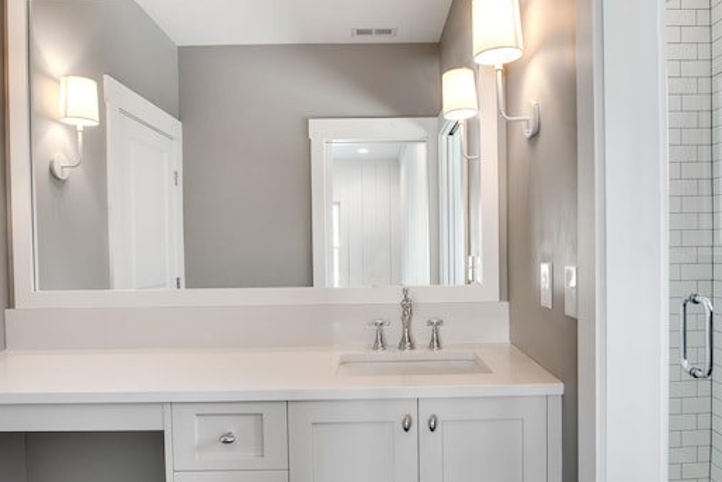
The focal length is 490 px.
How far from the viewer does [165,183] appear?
6.25ft

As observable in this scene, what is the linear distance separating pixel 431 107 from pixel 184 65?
954mm

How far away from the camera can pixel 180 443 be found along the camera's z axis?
133 centimetres

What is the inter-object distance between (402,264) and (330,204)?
36 centimetres

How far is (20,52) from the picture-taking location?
1881 mm

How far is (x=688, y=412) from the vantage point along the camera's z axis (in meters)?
2.04

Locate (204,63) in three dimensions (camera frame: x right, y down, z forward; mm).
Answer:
(-591, -671, 1900)

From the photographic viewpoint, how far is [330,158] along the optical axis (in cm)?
187

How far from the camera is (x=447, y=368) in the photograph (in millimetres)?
1705

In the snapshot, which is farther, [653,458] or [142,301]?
[142,301]

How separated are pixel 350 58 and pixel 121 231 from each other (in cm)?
109

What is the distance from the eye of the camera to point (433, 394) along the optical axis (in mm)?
1284

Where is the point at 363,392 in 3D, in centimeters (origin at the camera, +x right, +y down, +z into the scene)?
(1, 40, 129)

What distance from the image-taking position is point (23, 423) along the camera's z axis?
4.45ft

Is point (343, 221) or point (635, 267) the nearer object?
point (635, 267)

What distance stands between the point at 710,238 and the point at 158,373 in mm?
2222

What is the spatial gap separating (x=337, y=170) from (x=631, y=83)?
1.06m

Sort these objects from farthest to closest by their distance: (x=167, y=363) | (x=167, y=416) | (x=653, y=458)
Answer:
(x=167, y=363) → (x=167, y=416) → (x=653, y=458)

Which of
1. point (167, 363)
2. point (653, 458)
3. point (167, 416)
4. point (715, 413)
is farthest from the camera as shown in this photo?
point (715, 413)

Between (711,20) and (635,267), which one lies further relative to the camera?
(711,20)

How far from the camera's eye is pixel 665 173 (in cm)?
106

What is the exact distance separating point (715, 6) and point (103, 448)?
3.06m

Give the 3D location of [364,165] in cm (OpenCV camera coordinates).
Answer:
(2, -29, 187)
